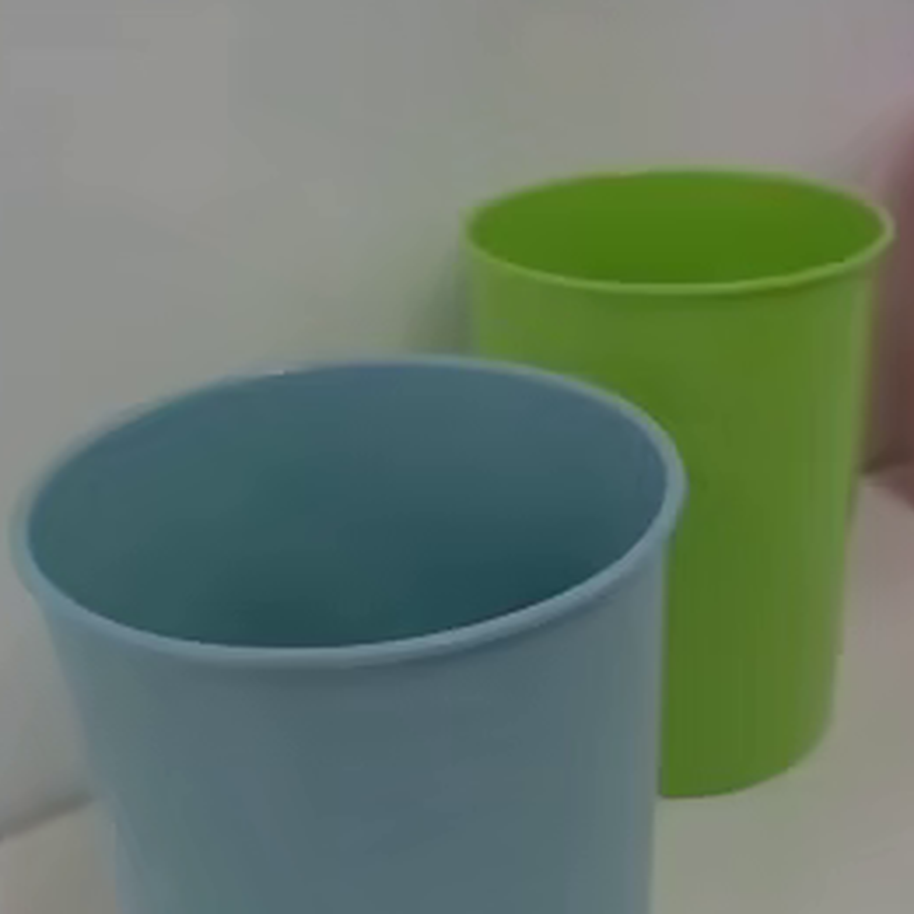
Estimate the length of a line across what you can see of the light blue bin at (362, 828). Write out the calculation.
Real size ≈ 13.7 cm
Edge pixels: (125, 893), (656, 754)
Size in the image = √((656 − 125)² + (893 − 754)²) = 549 px
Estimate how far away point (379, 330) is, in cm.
58.1
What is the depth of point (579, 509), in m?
0.395
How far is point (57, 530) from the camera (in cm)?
35.1
